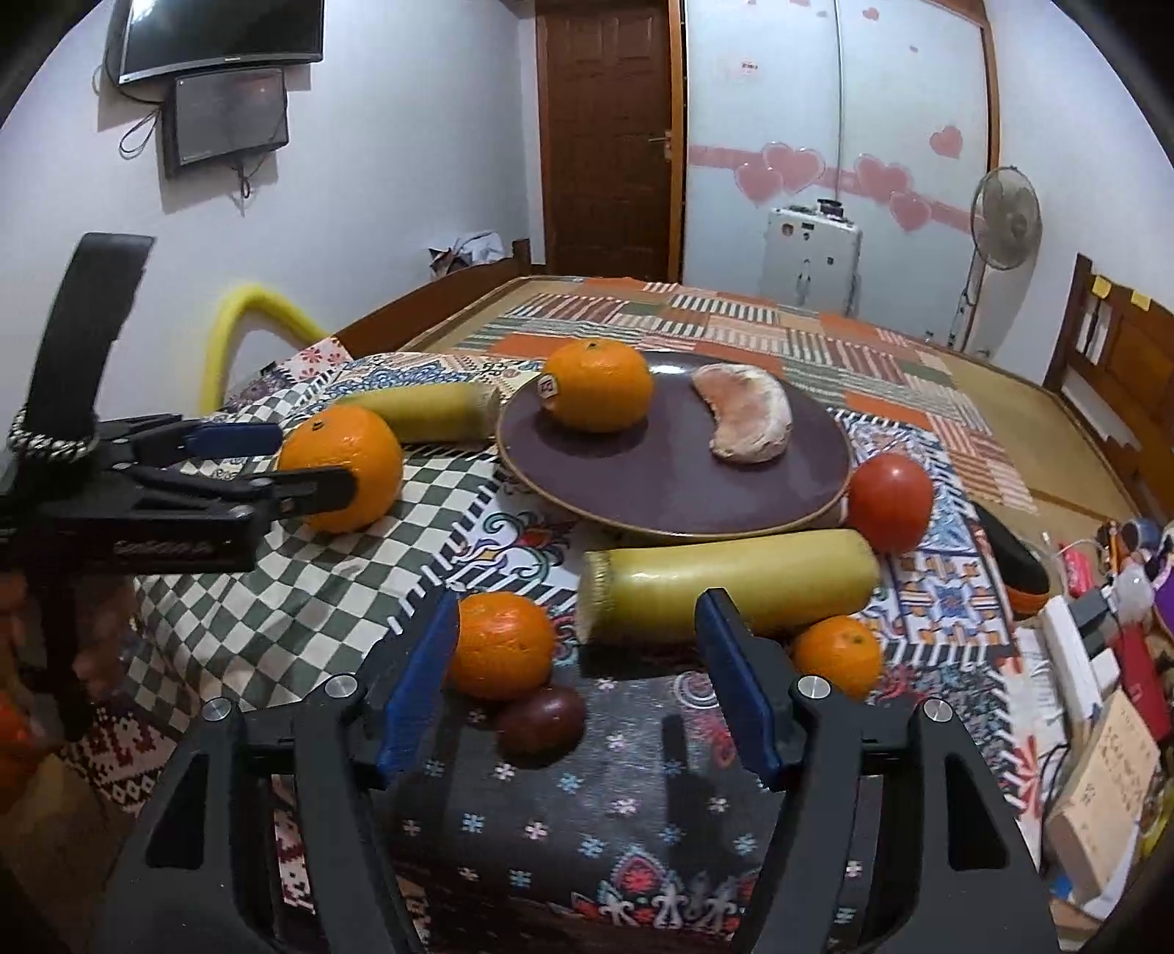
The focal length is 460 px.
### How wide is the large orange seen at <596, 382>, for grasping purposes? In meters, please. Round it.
Approximately 0.06 meters.

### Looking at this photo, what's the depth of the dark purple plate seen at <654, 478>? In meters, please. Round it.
It's roughly 0.22 meters from the lens.

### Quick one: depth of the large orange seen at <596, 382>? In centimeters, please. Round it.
Its depth is about 23 centimeters.

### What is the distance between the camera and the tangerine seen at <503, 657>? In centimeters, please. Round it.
Approximately 13 centimeters.

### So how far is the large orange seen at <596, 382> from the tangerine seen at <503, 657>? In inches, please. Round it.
About 6 inches.

